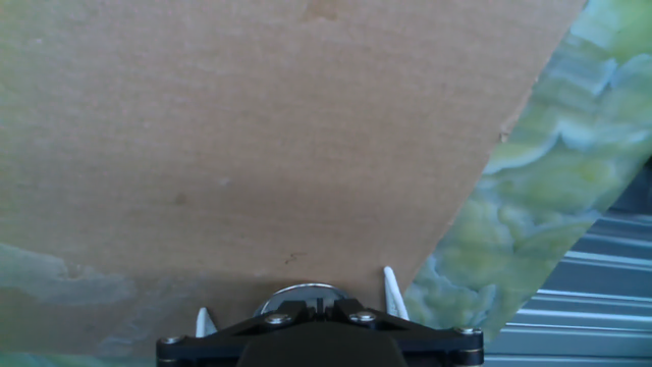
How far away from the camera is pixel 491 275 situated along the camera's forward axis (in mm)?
301

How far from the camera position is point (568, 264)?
0.310m

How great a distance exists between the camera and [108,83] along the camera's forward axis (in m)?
0.174

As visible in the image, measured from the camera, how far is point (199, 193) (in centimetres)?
21.3

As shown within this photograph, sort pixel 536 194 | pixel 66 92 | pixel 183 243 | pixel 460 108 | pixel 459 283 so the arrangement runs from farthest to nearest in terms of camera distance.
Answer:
pixel 459 283 > pixel 536 194 > pixel 183 243 > pixel 460 108 > pixel 66 92

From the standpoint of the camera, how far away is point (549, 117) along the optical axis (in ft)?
0.737

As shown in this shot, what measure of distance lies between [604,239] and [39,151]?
0.319 m

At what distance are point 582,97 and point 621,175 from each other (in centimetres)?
6.8

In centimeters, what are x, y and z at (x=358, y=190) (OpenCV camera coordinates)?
(1.4, 0.5, 22.7)

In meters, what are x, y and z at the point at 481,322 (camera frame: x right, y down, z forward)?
(0.110, 0.103, 0.333)

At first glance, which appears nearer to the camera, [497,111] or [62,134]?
[62,134]

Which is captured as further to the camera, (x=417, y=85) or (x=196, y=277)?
(x=196, y=277)

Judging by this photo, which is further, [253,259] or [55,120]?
[253,259]

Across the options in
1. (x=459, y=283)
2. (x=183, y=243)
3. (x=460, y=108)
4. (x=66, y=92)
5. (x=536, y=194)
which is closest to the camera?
(x=66, y=92)

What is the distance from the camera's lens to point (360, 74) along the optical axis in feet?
0.615

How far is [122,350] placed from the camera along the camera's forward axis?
0.917ft

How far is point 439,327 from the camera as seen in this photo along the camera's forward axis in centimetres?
33.2

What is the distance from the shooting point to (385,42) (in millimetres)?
181

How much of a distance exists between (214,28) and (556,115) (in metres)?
0.164

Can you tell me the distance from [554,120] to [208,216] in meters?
0.175

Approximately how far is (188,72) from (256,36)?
3.0 centimetres

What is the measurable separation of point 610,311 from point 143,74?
1.216ft

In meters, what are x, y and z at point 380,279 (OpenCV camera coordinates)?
(0.031, 0.060, 0.276)
